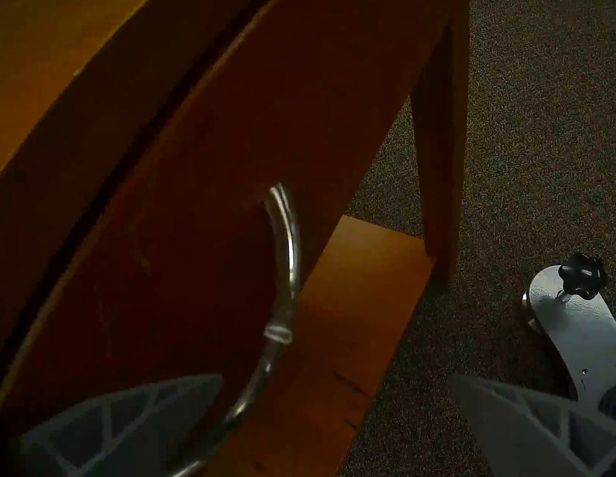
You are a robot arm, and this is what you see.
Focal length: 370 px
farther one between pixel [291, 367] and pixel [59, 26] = pixel [291, 367]
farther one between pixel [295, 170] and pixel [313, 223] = pixel [313, 223]
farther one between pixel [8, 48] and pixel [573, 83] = pixel [573, 83]
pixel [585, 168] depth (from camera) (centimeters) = 64.5
